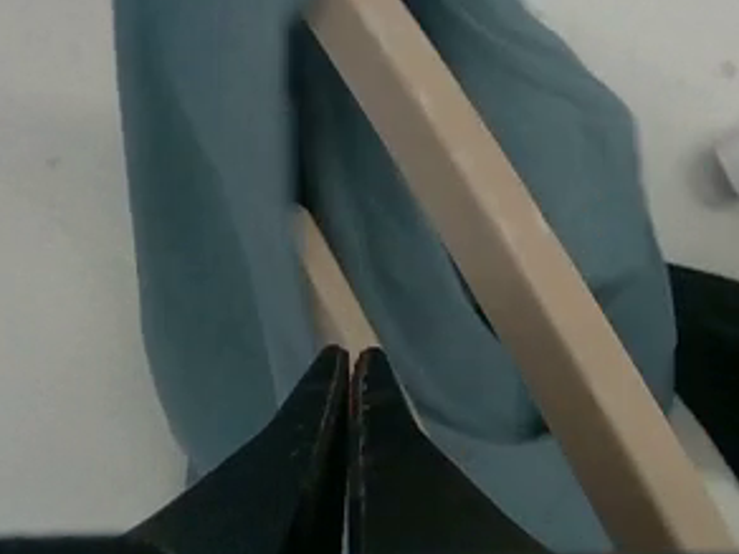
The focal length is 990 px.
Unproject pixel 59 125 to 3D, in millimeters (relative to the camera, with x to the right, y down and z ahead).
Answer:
(-139, -68, 446)

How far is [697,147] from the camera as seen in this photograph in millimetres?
474

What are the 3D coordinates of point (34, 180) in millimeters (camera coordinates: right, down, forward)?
(-149, -43, 441)

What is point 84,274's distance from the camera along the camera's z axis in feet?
1.430

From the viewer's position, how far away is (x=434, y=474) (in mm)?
98

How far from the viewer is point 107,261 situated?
0.438 meters

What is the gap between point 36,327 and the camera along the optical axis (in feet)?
1.411

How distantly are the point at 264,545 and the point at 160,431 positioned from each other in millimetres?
359

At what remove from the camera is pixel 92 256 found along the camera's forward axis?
1.436 ft

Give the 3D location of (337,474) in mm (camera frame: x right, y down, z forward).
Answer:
(-3, 22, 109)

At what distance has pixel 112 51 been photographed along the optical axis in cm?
45.4

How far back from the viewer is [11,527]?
416mm

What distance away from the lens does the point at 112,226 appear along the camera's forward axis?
17.35 inches
